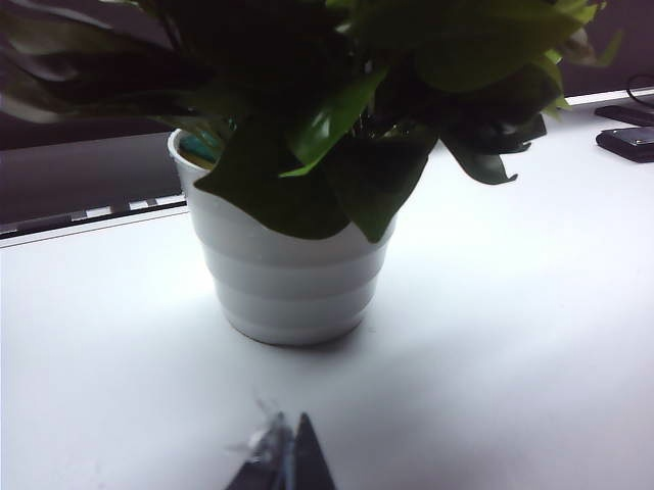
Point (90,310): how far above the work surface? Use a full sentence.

Measured up from the work surface, point (90,310) is at 0 cm.

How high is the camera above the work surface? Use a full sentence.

The camera is 23 cm above the work surface.

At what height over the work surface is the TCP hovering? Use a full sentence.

The tool tip's height over the work surface is 15 cm.

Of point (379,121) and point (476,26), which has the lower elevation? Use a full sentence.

Of point (379,121) and point (476,26), point (379,121) is lower.

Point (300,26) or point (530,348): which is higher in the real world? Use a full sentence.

The one that's higher is point (300,26).

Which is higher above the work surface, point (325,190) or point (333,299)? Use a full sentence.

The one that's higher is point (325,190).

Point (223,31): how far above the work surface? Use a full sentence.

Measured up from the work surface, point (223,31) is at 21 cm.

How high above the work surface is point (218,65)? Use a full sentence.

Measured up from the work surface, point (218,65) is at 20 cm.

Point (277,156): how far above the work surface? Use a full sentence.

Point (277,156) is 17 cm above the work surface.

